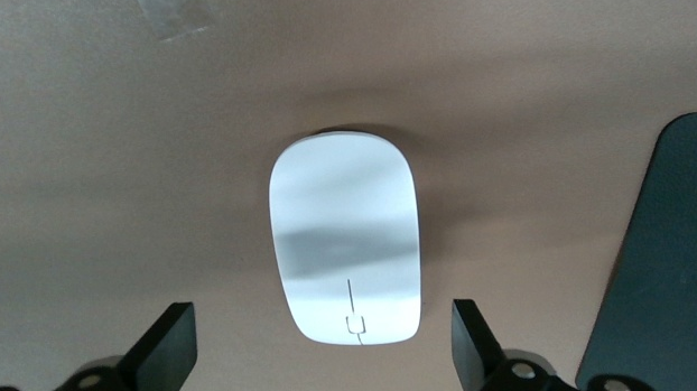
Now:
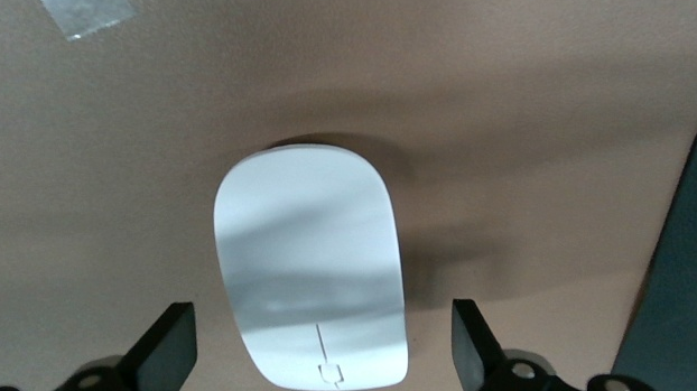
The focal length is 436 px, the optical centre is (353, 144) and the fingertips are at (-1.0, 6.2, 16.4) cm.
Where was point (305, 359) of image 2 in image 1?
[339, 307]
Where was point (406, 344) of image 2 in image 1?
[419, 301]
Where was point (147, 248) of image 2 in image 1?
[204, 216]
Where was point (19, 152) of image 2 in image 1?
[108, 132]
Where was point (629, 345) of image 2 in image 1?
[606, 312]
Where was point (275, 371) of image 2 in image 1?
[308, 322]
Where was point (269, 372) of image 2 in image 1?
[302, 324]
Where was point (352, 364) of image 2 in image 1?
[376, 314]
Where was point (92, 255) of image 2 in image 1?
[157, 221]
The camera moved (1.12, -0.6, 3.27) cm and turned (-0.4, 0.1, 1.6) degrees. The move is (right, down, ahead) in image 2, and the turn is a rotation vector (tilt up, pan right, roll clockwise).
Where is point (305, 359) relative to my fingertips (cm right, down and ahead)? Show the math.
Same point in image 1: (339, 307)
Lens distortion: small
Corrected for the turn = (339, 307) rotated by (0.4, -0.1, -1.6) degrees = (343, 304)
Disparity in y = 304 - 359 = -55 px
Pixels from centre = 304 - 144 = 160 px
Depth = (focal length × move down - pixels from centre × move ahead) / disparity = (436 × (-0.6) - 160 × 3.27) / (-55) = (-261.6 - 523.2) / (-55) = -784.8 / (-55) = 14.3 cm
Right of the camera = (x - centre x) × depth / focal length = (305 - 353) × 14.3 / 436 = -1.6 cm
Down from the camera = (y - centre y) × depth / focal length = (359 - 144) × 14.3 / 436 = 7.1 cm
From the fingertips = (right, down, depth) - fingertips = (-1.6, 7.1, 14.3) - (-1.0, 6.2, 16.4) = (-0.6, 0.9, -2.1) cm
Would closing now pinch that exact spot? yes
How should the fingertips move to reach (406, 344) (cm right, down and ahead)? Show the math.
Same point in image 1: (419, 301)
Lens distortion: small
Corrected for the turn = (419, 301) rotated by (0.4, -0.1, -1.6) degrees = (422, 296)
Disparity in y = 296 - 344 = -48 px
Pixels from centre = 296 - 144 = 152 px
Depth = (focal length × move down - pixels from centre × move ahead) / disparity = (436 × (-0.6) - 152 × 3.27) / (-48) = (-261.6 - 497.04) / (-48) = -758.64 / (-48) = 15.8 cm
Right of the camera = (x - centre x) × depth / focal length = (406 - 353) × 15.8 / 436 = 1.9 cm
Down from the camera = (y - centre y) × depth / focal length = (344 - 144) × 15.8 / 436 = 7.2 cm
From the fingertips = (right, down, depth) - fingertips = (1.9, 7.2, 15.8) - (-1.0, 6.2, 16.4) = (2.9, 1.0, -0.6) cm
Would closing now pinch that exact spot? maybe
